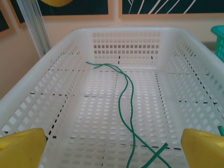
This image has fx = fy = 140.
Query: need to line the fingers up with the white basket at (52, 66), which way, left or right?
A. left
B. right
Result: A
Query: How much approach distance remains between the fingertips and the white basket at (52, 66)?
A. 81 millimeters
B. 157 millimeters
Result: B
